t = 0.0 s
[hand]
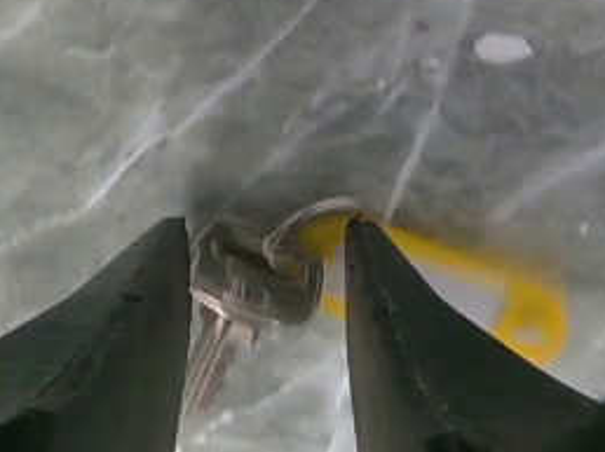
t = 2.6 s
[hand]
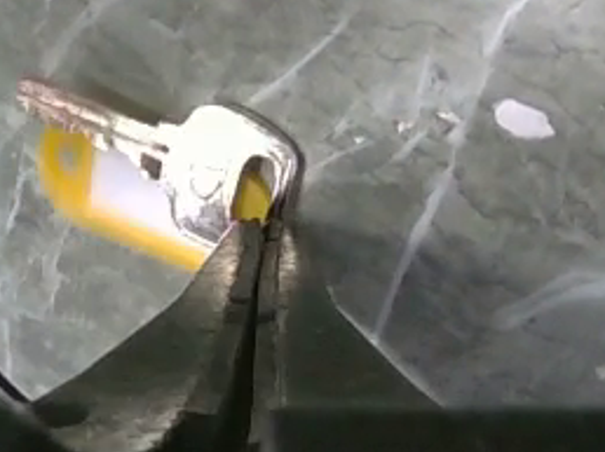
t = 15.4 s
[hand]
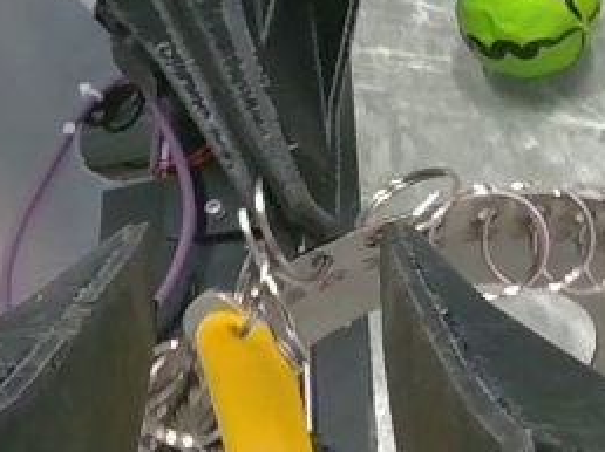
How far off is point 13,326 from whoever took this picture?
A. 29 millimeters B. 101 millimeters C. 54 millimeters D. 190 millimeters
B
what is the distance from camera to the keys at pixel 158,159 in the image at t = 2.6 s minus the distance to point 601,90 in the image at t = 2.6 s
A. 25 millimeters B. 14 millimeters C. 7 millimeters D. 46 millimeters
D
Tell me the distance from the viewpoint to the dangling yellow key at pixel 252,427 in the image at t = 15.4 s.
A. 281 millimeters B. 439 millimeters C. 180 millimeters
C
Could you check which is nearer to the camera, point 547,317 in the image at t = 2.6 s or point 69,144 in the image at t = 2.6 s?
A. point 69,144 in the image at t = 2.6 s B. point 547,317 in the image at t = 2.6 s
B
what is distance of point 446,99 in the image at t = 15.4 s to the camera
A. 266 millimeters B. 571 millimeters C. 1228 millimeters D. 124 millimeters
B
